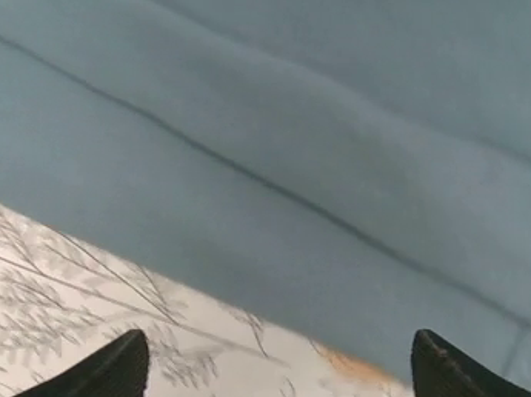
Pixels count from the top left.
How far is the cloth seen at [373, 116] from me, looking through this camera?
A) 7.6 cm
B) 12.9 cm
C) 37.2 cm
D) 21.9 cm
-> D) 21.9 cm
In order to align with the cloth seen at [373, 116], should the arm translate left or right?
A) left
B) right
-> B) right
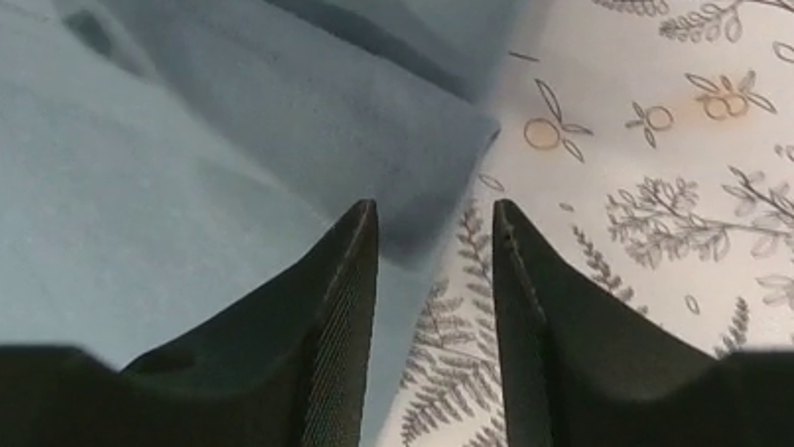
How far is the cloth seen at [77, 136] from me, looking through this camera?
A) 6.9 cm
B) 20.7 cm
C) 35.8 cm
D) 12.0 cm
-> B) 20.7 cm
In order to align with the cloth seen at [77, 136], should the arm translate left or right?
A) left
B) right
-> A) left
